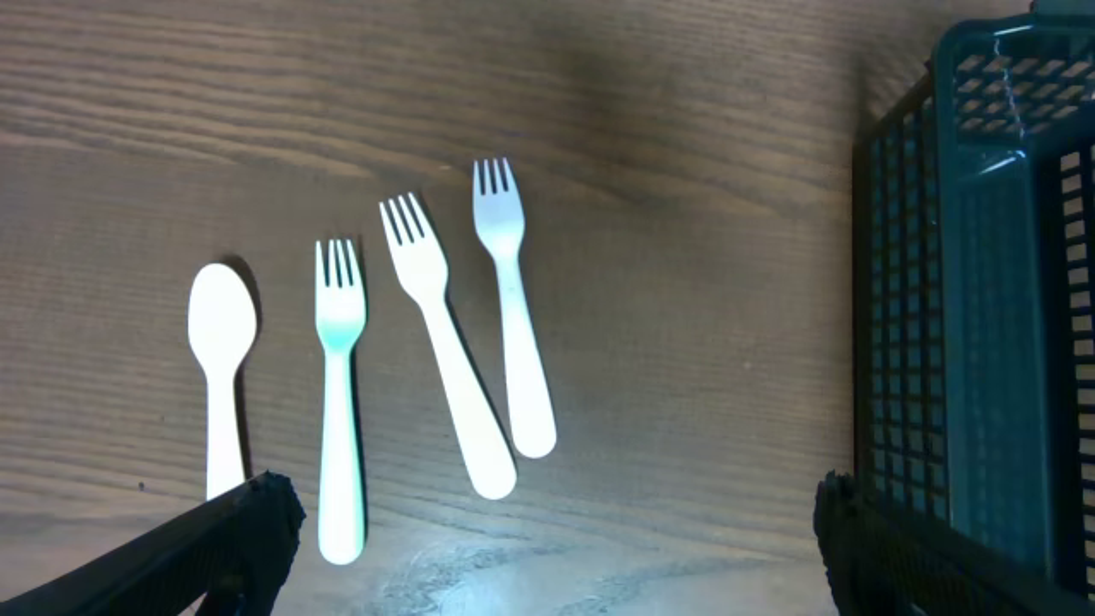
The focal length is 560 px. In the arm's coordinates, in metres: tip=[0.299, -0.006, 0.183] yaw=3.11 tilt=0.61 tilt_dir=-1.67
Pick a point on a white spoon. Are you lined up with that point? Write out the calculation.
White spoon: at (223, 307)
Spot straight below the gripper: (532, 430)
Error right in the image: about -0.159 m
Error up in the image: about 0.060 m
Image right, in the arm's axes = (cos(yaw), sin(yaw)) = (cos(3.11), sin(3.11)) = (-1.000, 0.032)
Image up, in the arm's axes = (-sin(yaw), cos(yaw)) = (-0.032, -1.000)
Move = error right * image right + error up * image up = -0.159 * (-1.000, 0.032) + 0.060 * (-0.032, -1.000) = (0.157, -0.065) m
Goal = tip + move = (0.299, -0.006) + (0.157, -0.065) = (0.456, -0.071) m
Length of the move = sqrt(0.157^2 + (-0.065)^2) = 0.170 m
Lined up (within 0.02 m)? 0.170 >= 0.02, so no
